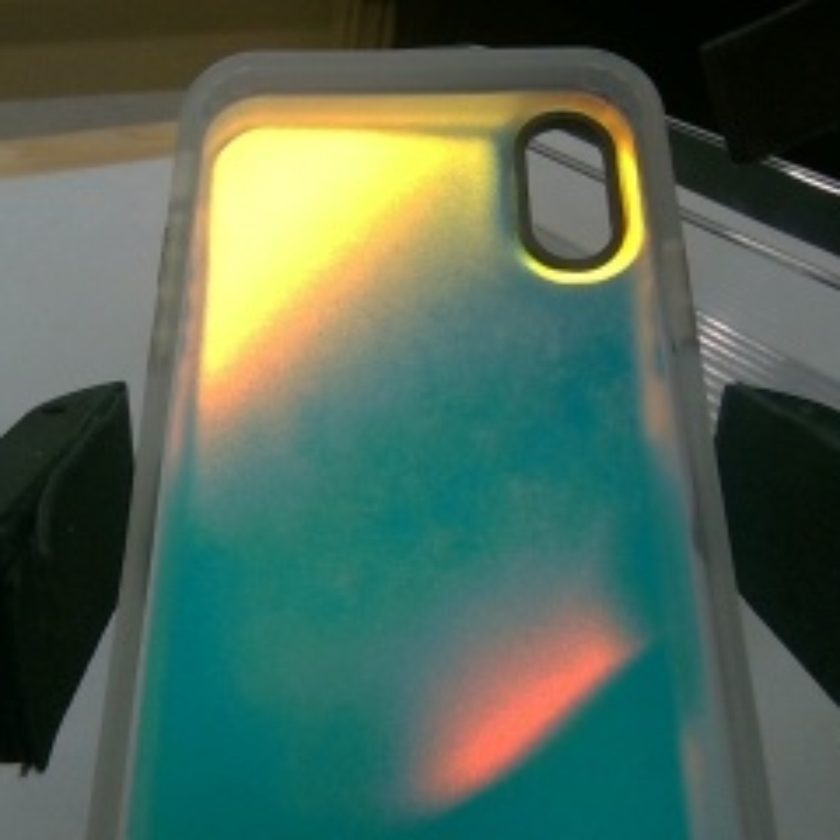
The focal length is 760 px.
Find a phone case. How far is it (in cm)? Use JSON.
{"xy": [428, 656], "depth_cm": 8.1}
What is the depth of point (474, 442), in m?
0.09
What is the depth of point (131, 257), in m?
0.32
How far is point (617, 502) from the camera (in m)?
0.09
